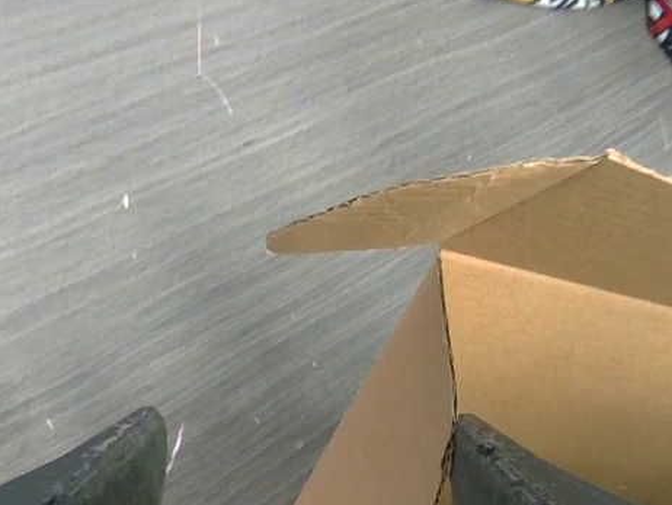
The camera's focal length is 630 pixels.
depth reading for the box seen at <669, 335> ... 0.196 m.
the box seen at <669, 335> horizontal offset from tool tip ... 0.115 m right.
